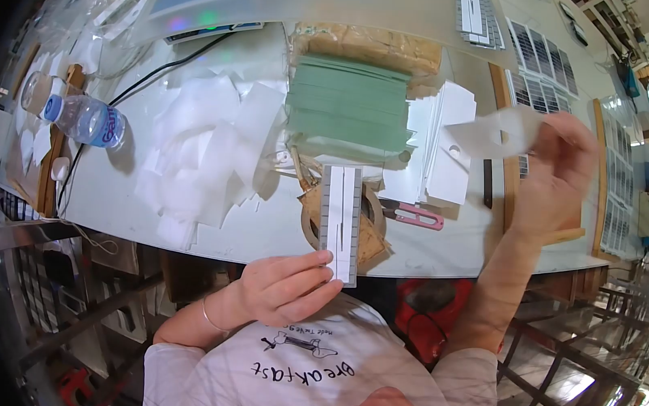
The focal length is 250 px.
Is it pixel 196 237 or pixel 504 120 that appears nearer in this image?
pixel 504 120

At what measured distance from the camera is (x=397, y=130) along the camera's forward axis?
11.20 inches

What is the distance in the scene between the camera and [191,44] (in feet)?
0.962

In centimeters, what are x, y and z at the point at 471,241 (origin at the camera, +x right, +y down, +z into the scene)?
(22.0, 5.9, 32.4)

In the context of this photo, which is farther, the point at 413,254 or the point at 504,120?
the point at 413,254

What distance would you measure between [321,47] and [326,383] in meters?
0.385

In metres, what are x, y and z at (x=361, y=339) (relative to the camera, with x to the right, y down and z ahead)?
(0.045, 0.183, 0.296)

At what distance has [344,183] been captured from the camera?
262mm

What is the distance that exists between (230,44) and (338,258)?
13.17 inches

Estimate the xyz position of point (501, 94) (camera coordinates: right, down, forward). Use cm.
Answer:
(29.3, -18.9, 31.1)

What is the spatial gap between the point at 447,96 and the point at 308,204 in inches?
8.76

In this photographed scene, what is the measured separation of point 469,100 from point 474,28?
0.102 metres

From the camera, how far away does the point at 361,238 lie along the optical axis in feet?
0.874

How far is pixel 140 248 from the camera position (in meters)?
0.660

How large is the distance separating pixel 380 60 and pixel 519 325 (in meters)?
1.132

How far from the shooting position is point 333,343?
0.929 feet

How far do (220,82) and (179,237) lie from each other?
0.696ft

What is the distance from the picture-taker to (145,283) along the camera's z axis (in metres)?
0.662

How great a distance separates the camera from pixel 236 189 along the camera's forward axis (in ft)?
0.986

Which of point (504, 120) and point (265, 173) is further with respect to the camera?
point (265, 173)

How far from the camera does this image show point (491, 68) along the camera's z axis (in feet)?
1.068
